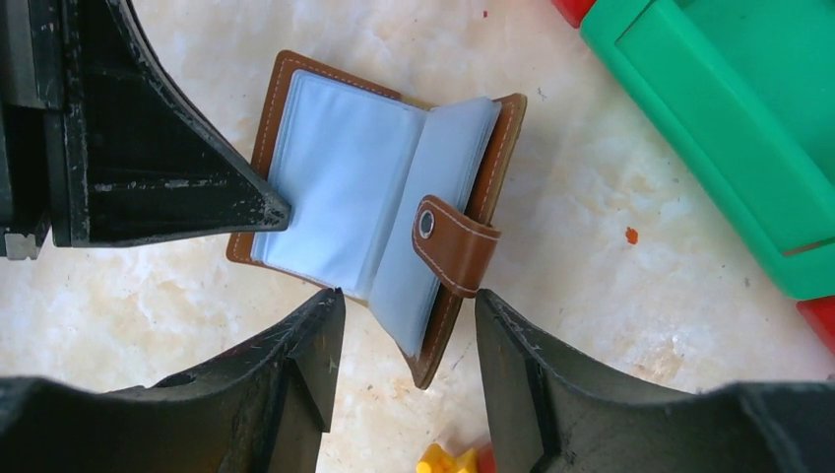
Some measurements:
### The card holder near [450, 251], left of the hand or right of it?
Right.

